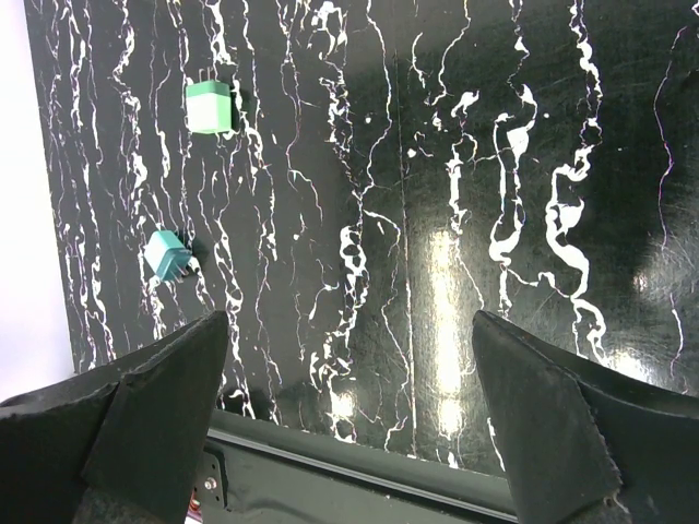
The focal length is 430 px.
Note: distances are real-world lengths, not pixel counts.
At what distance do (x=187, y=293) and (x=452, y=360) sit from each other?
0.32 meters

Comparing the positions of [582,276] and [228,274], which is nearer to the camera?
[582,276]

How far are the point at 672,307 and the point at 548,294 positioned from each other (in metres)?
0.07

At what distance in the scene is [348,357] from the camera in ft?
1.28

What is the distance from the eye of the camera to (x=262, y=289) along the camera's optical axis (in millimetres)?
437

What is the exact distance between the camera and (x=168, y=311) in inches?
20.66

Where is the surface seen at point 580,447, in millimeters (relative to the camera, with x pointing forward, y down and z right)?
(79, 34, 43)

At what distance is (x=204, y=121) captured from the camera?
41.8 centimetres

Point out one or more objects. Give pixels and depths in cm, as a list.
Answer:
- teal plug (167, 254): 47.3 cm
- green charger (210, 107): 41.2 cm

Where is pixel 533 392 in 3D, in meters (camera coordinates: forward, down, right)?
(0.100, 0.030, 0.042)

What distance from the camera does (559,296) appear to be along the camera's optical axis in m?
0.29

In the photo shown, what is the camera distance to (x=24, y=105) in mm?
643

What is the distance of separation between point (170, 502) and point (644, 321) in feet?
0.93

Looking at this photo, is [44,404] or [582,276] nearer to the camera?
[44,404]

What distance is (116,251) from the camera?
1.871 ft

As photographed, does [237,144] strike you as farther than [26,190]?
No

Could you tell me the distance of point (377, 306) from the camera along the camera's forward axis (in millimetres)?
368

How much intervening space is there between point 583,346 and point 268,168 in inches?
12.15
